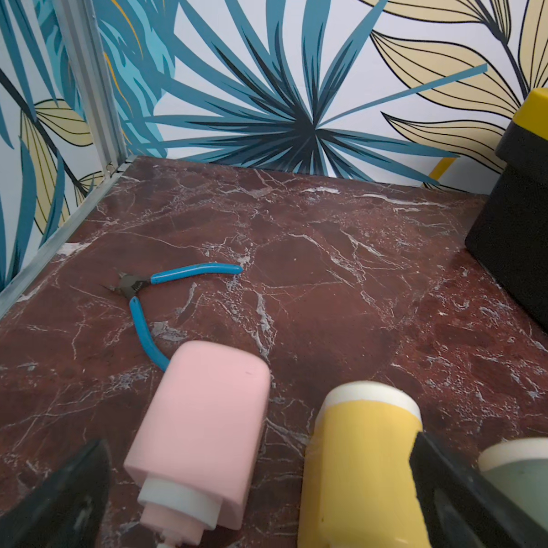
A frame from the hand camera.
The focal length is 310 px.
Q1. What is the two-direction offset between the gripper axis and the yellow sharpener at <359, 464>?
A1. right 40 mm, then down 36 mm

Q2. how much further forward from the fingertips to the yellow sharpener at <359, 464>
A2. around 18 mm

